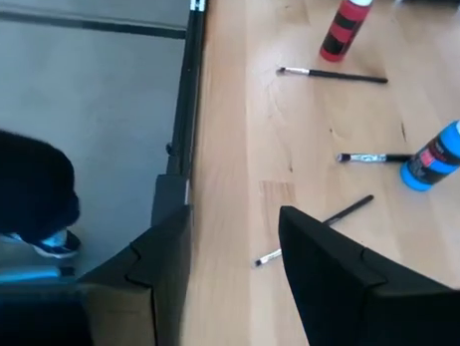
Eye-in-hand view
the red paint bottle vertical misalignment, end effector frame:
4 inches up
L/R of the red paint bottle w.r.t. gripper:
right
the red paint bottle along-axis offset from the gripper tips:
12 inches
